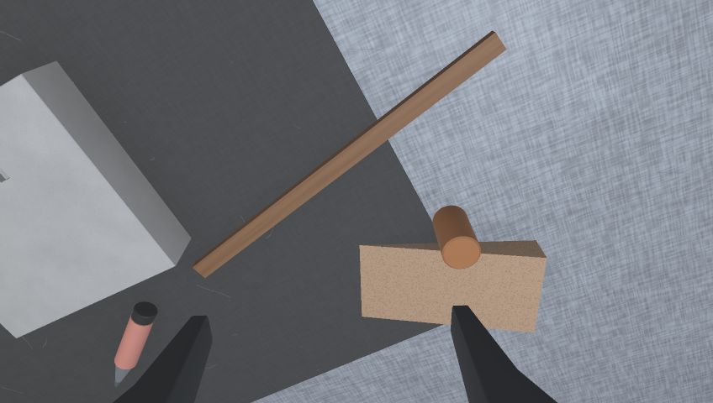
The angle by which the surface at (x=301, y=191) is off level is 0 deg.
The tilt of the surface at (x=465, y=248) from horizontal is 0 deg.
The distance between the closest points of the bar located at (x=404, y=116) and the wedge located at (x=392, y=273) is 56 mm.
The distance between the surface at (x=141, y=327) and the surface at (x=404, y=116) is 263 mm.
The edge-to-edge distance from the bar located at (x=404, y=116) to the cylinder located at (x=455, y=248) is 69 mm.
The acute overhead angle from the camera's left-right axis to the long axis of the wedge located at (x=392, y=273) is 2 deg.
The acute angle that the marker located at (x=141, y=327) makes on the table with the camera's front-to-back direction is 27 deg.
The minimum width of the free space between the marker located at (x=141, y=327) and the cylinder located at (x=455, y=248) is 230 mm.
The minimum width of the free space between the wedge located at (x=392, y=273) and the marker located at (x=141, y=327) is 164 mm.
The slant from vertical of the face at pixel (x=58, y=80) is 0 deg.
